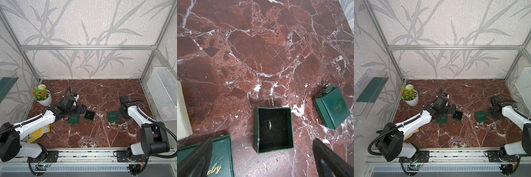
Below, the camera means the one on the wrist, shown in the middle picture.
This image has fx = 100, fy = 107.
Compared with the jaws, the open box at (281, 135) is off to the right.
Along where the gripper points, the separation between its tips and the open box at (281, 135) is 9 centimeters.
